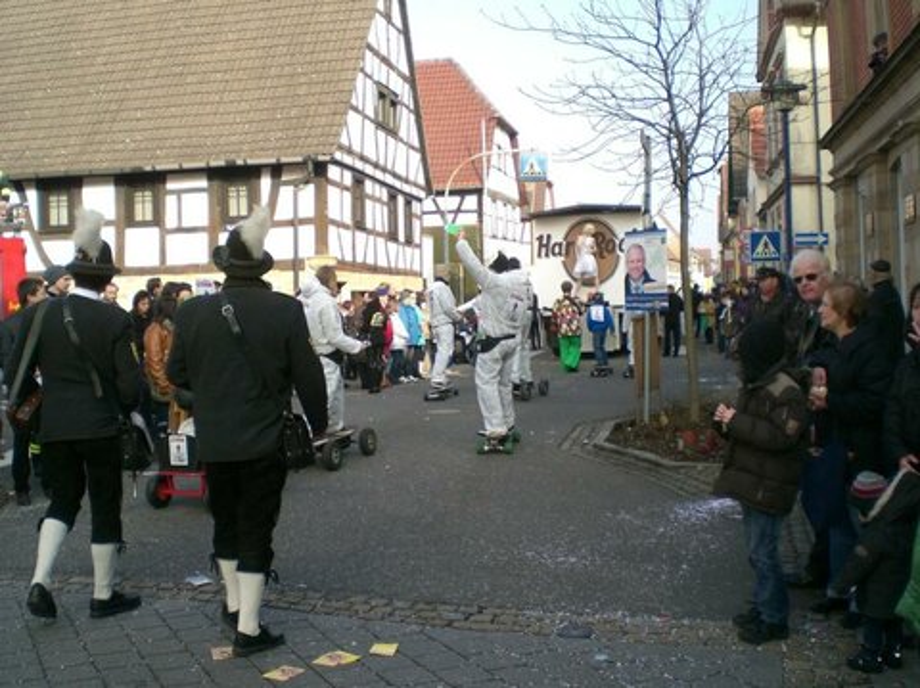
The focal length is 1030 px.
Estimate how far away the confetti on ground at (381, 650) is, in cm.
488.3
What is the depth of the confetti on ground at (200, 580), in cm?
617.2
